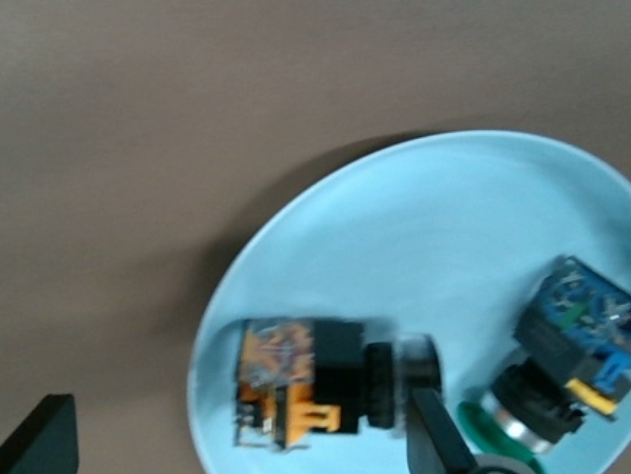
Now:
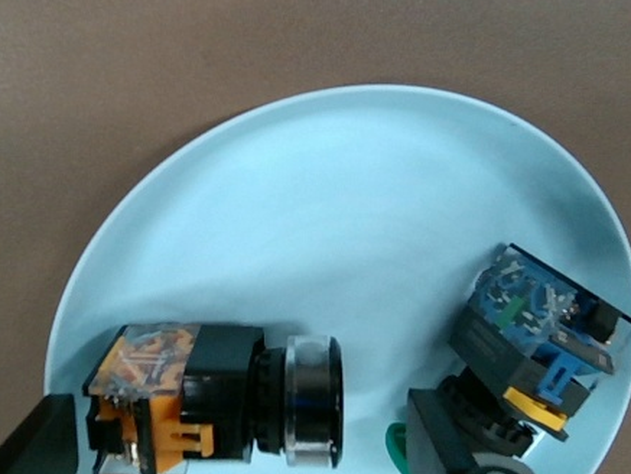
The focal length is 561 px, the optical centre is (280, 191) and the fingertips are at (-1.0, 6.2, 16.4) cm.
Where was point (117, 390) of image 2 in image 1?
[259, 377]
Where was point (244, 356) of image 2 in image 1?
[359, 350]
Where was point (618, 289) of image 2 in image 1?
out of view
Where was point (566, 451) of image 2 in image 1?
[606, 429]
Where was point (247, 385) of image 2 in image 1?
[364, 374]
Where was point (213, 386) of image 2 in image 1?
[339, 375]
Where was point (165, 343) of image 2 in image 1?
[284, 336]
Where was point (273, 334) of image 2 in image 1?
[370, 328]
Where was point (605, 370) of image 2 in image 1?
out of view
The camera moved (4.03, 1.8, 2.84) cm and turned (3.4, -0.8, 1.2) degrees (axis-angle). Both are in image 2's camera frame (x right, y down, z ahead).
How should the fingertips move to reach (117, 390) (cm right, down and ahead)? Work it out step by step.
In image 1: (259, 377)
Lens distortion: small
With the camera's turn undone = (259, 377) rotated by (-3.4, 0.8, -1.2) degrees = (271, 415)
Disparity in x = 271 - 117 = 154 px
Pixels from centre = 271 - 280 = -9 px
Depth = (focal length * move right - pixels from centre * move ahead) / disparity = (561 * 4.03 - (-9) * 2.84) / 154 = (2260.83 - (-25.56)) / 154 = 2286.39 / 154 = 14.8 cm
Right of the camera = (x - centre x) * depth / focal length = (117 - 280) * 14.8 / 561 = -4.3 cm
Down from the camera = (y - centre y) * depth / focal length = (390 - 191) * 14.8 / 561 = 5.2 cm
From the fingertips = (right, down, depth) - fingertips = (-4.3, 5.2, 14.8) - (-1.0, 6.2, 16.4) = (-3.3, -1.0, -1.6) cm
Would the fingertips close on that exact spot? maybe
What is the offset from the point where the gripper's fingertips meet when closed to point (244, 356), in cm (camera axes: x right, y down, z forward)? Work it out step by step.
In image 1: (359, 350)
Lens distortion: small
With the camera's turn undone = (359, 350) rotated by (-3.4, 0.8, -1.2) degrees = (372, 385)
Disparity in x = 372 - 244 = 128 px
Pixels from centre = 372 - 280 = 92 px
Depth = (focal length * move right - pixels from centre * move ahead) / disparity = (561 * 4.03 - 92 * 2.84) / 128 = (2260.83 - 261.28) / 128 = 1999.55 / 128 = 15.6 cm
Right of the camera = (x - centre x) * depth / focal length = (244 - 280) * 15.6 / 561 = -1.0 cm
Down from the camera = (y - centre y) * depth / focal length = (356 - 191) * 15.6 / 561 = 4.6 cm
From the fingertips = (right, down, depth) - fingertips = (-1.0, 4.6, 15.6) - (-1.0, 6.2, 16.4) = (0.0, -1.6, -0.8) cm
Would the fingertips close on that exact spot? maybe
